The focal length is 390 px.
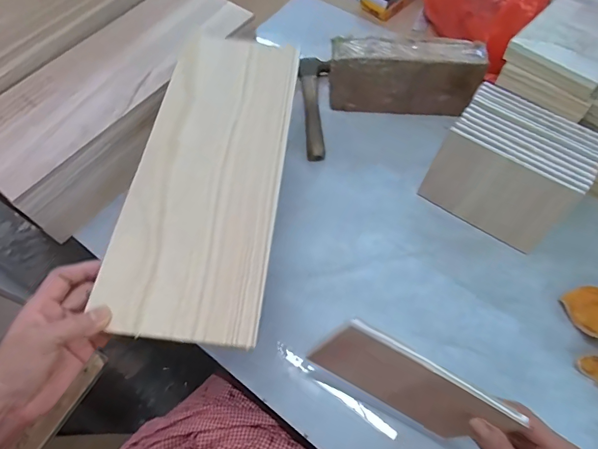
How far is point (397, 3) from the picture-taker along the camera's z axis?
0.707 meters

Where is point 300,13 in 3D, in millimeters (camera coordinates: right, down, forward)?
(2, -382, 708)

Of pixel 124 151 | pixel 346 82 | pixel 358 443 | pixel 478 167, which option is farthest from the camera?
pixel 346 82

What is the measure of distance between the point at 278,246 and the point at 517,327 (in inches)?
11.44

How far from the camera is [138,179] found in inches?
16.43

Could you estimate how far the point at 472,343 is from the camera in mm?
436

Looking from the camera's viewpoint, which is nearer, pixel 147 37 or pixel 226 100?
pixel 226 100

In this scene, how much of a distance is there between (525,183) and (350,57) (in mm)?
271

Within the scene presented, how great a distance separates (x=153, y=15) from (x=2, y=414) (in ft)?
1.734

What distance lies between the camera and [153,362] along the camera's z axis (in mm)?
1125

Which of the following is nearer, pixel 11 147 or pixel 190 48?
pixel 11 147

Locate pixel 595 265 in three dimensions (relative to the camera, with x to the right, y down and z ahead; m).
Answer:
(0.365, 0.051, 0.482)

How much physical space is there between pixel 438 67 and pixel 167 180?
1.248ft

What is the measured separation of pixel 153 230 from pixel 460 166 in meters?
0.355

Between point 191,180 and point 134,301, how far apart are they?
0.457 feet

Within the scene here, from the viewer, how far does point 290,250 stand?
1.598 ft

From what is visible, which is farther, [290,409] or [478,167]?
[478,167]

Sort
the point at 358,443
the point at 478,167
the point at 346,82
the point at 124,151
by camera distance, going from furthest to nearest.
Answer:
the point at 346,82 > the point at 124,151 > the point at 478,167 > the point at 358,443

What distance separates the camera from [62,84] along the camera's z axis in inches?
19.90

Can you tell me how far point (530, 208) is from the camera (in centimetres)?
45.3

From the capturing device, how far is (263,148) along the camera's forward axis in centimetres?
44.9

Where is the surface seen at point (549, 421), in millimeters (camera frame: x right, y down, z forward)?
(256, 202, 400)

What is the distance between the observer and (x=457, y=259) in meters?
0.489
